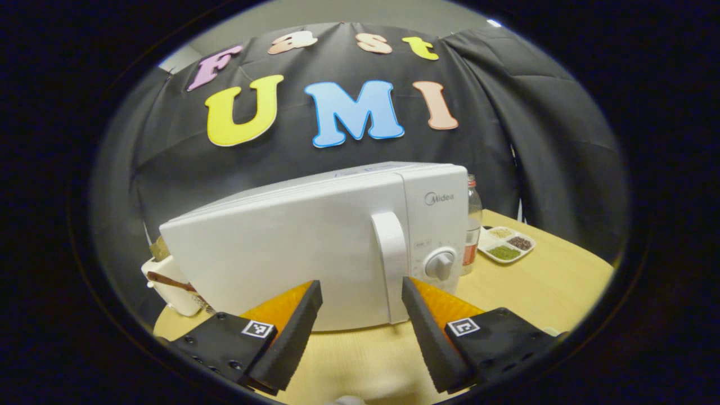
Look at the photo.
**How distant is the spot at pixel (351, 257) from the spot at pixel (379, 232) (centimetres)?**
5

**Please give distance of the tall rounded handle @ (388, 253) from the microwave @ (315, 247). Give it in centimetres.**
7

**Is the camera closer to the spot at pixel (422, 75) than to the tall rounded handle @ (388, 253)?**
nope

**What's the depth of the spot at pixel (283, 306) in this frame (centimetres)?**
10

**Find the distance between the spot at pixel (422, 75) and the spot at pixel (283, 306). Give it in centimetres.**
109

**Of the spot at pixel (337, 73) and the spot at pixel (379, 232), which is a longer way from the camera?**
spot at pixel (337, 73)

**Is the spot at pixel (493, 139) nearer to the point the photo was taken from than the microwave @ (315, 247)?**
nope

